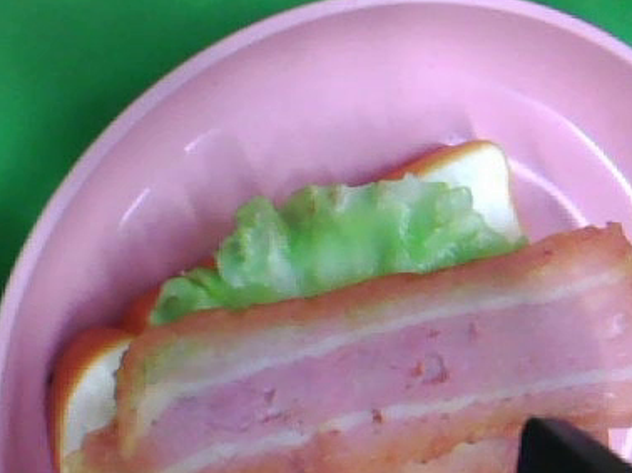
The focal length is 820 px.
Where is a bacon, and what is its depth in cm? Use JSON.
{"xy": [290, 398], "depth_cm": 18.5}
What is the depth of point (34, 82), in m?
0.202
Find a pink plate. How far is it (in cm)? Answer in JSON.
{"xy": [335, 89], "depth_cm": 20.5}
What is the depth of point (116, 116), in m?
0.207
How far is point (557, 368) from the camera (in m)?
0.196
